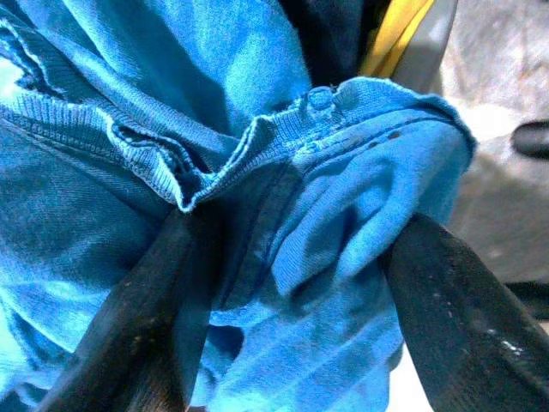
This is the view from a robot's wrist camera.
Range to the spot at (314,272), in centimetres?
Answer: 9.2 cm.
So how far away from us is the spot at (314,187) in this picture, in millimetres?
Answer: 89 mm.
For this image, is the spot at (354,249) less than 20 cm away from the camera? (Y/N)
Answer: Y.
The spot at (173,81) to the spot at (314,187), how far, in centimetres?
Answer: 4.6 cm.
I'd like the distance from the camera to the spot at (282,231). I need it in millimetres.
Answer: 93 mm.
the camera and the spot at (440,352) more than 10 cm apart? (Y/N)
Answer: N.
